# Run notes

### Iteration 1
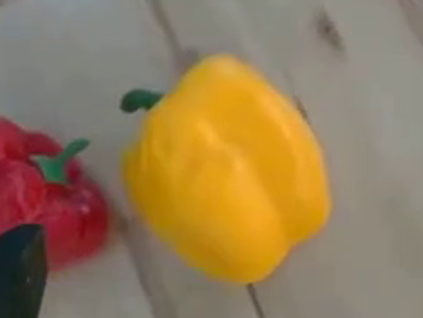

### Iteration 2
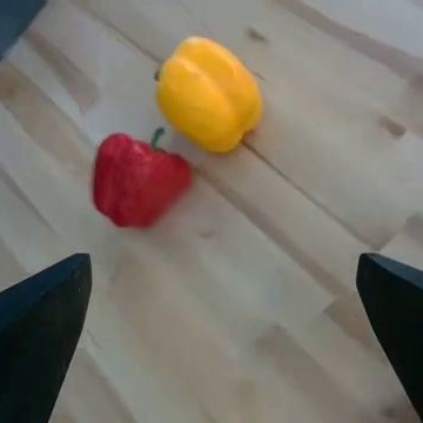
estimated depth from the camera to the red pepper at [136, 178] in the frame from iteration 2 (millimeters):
284
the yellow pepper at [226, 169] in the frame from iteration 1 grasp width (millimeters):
70
